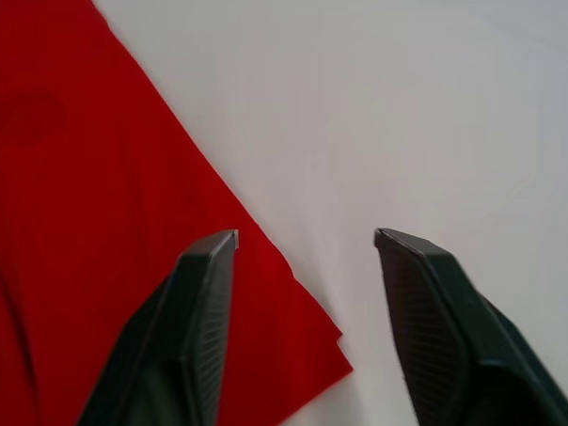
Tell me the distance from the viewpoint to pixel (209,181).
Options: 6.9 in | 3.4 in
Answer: 6.9 in
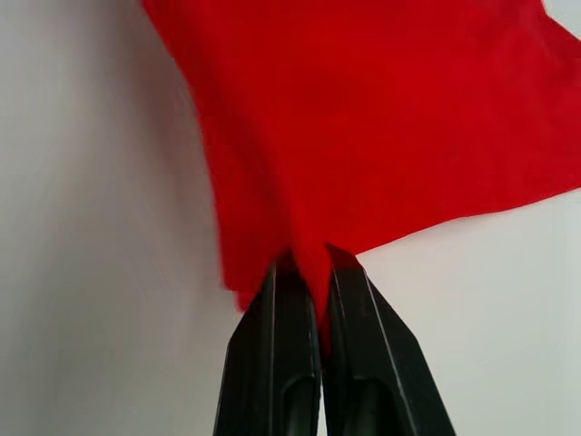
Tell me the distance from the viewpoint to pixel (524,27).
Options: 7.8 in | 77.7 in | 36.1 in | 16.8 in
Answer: 7.8 in
